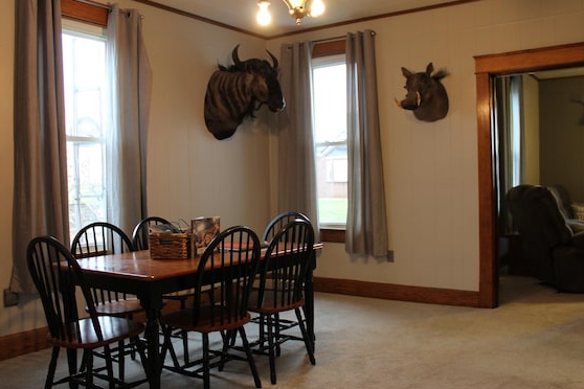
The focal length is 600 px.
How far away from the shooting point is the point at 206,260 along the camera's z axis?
3007 millimetres

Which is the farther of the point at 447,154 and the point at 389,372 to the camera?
the point at 447,154

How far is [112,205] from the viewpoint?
4560 millimetres

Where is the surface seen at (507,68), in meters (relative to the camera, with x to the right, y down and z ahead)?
(1.77, -1.04, 4.95)

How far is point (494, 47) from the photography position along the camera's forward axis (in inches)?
198

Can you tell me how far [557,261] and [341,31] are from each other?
306 cm

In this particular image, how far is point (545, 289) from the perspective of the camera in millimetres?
5884

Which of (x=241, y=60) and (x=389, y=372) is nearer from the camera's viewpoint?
(x=389, y=372)

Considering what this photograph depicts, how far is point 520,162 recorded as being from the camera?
739 cm

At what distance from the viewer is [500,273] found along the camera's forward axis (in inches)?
271

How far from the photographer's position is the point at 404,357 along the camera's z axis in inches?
150

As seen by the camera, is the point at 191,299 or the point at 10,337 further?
the point at 191,299

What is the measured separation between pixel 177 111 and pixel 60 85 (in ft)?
4.22

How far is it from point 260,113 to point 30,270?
365cm

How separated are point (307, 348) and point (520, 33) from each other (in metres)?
3.12

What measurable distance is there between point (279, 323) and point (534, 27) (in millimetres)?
3104

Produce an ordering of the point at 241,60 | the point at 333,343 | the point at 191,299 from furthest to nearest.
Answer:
the point at 241,60 → the point at 191,299 → the point at 333,343

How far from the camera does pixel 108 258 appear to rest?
3.48 meters

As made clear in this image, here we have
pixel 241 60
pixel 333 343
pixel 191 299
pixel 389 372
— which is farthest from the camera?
pixel 241 60

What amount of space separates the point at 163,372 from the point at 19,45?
90.8 inches

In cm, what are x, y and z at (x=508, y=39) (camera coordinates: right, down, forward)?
(179, -128, 496)

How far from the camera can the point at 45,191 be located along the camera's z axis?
4.06m

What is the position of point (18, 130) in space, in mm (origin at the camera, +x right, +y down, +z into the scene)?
(-1792, -421, 3943)
